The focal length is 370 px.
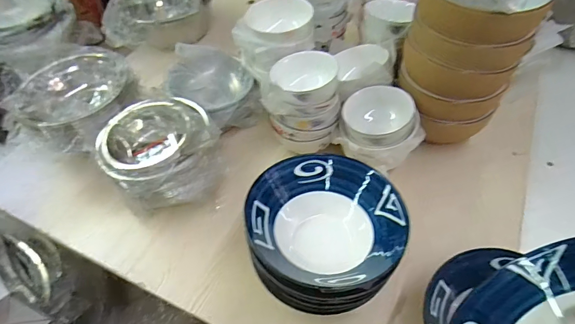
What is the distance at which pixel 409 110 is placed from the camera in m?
0.583

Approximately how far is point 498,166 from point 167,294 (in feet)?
1.874

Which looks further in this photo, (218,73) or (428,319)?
(218,73)

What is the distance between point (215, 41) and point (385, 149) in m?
0.640

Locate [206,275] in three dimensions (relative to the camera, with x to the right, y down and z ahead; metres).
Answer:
(-0.122, 0.172, 0.558)

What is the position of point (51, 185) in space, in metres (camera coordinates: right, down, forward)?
(-0.433, 0.042, 0.680)

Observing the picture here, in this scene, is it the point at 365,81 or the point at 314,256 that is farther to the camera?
the point at 365,81

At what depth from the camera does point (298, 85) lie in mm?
629

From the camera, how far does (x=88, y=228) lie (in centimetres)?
61.9

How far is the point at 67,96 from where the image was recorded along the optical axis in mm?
708

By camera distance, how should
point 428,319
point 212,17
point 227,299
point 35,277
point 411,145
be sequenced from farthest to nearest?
point 212,17 → point 35,277 → point 411,145 → point 227,299 → point 428,319

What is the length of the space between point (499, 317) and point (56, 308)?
0.734 m

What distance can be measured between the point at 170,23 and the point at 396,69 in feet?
1.843

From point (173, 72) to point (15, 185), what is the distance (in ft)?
1.161

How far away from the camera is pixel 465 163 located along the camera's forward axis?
63.1 centimetres

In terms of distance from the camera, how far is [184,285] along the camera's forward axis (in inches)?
21.69

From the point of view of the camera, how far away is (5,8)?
1.322 meters

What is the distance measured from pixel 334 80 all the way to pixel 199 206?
0.314m

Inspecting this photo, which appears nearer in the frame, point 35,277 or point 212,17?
point 35,277

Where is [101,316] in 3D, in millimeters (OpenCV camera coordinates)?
(-425, 353, 846)

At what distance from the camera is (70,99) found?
712 millimetres

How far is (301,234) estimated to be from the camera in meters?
0.492

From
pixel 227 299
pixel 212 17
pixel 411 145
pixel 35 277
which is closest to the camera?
pixel 227 299
